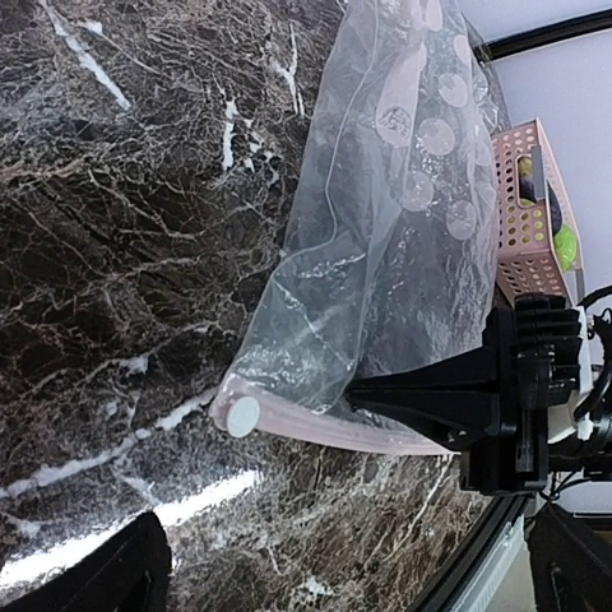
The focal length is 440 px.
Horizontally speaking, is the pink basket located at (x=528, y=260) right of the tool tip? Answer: Yes
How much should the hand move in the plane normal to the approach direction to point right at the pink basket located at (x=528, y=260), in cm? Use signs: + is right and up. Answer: [19.0, -4.0]
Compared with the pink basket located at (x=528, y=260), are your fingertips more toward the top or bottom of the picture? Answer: Bottom
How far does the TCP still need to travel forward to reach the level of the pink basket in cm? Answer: 34.6
